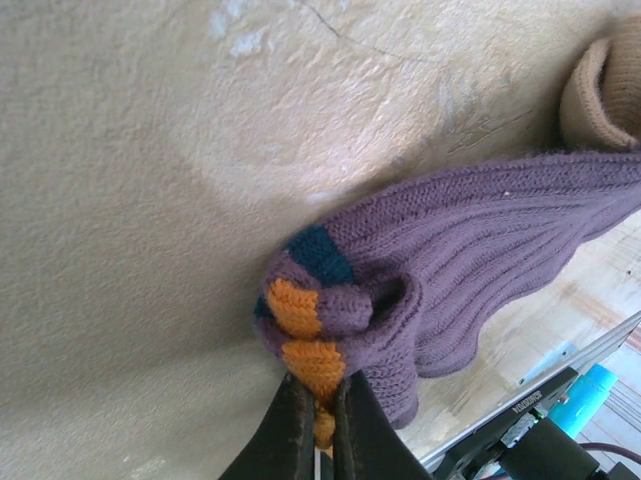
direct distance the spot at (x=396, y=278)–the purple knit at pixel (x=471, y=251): 3 cm
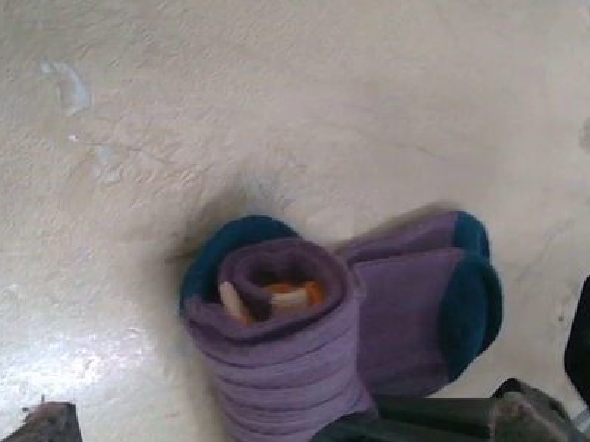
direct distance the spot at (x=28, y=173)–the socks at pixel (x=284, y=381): 9 cm
